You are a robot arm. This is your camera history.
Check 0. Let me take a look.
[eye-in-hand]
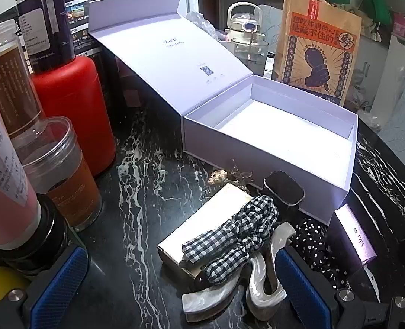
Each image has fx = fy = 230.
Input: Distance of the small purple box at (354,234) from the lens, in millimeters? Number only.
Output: 136
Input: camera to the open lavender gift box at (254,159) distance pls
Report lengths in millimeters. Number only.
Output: 261
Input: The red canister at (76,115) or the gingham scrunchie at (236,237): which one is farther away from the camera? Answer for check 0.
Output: red canister
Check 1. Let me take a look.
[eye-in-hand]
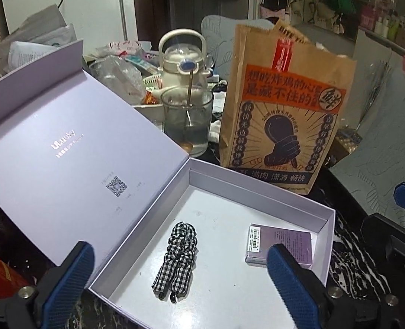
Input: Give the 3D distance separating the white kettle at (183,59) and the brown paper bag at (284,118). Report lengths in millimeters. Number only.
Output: 232
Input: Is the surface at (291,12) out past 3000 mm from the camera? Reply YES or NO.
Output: NO
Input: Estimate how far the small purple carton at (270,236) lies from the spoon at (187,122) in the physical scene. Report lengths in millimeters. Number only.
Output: 241
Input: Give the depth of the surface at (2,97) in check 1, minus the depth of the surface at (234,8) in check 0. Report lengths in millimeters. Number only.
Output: -320
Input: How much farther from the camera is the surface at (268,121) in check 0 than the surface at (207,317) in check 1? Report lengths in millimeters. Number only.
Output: 181
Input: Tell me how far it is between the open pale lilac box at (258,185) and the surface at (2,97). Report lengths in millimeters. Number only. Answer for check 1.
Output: 351
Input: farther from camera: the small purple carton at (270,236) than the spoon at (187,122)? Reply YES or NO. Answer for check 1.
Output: NO
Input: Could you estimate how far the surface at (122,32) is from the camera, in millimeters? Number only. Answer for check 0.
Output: 323
